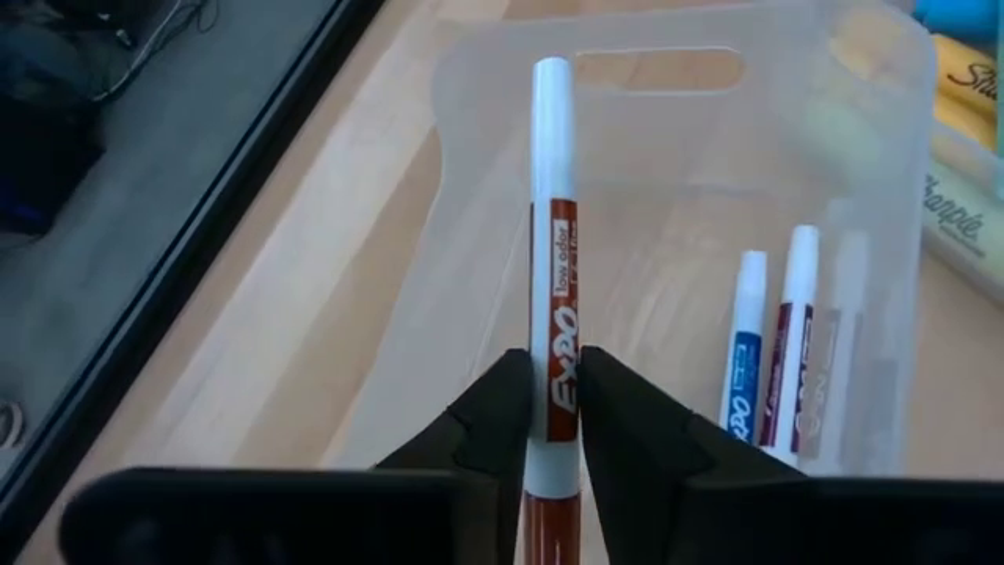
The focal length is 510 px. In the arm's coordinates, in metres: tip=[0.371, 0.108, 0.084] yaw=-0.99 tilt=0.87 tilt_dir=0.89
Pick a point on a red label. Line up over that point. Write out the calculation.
Red label: pixel (565, 314)
Going straight down, the gripper lands at: (553, 375)
Gap right in the picture ≈ 0.007 m
Gap up in the picture ≈ 0.009 m
Picture right, in the arm's axes = (cos(yaw), sin(yaw)) = (cos(-0.99), sin(-0.99)) = (0.549, -0.836)
Picture up, in the arm's axes = (-sin(yaw), cos(yaw)) = (0.836, 0.549)
Move = gap right × picture right + gap up × picture up = 0.007 × (0.549, -0.836) + 0.009 × (0.836, 0.549) = (0.011, -0.001) m
Goal = tip + move = (0.371, 0.108) + (0.011, -0.001) = (0.382, 0.107) m
Distance to move = √(0.011² + (-0.001)²) = 0.011 m
Already lined up (within 0.02 m)? 0.011 < 0.02, so yes
